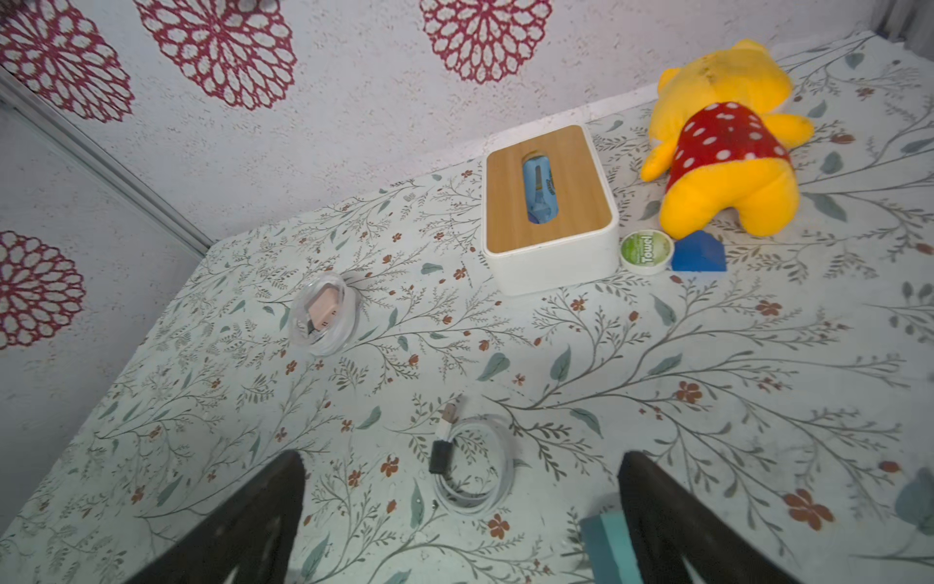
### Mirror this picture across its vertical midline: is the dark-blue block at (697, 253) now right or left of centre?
left

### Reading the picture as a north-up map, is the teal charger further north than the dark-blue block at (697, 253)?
no

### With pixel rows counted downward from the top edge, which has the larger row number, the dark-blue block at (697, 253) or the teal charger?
the teal charger

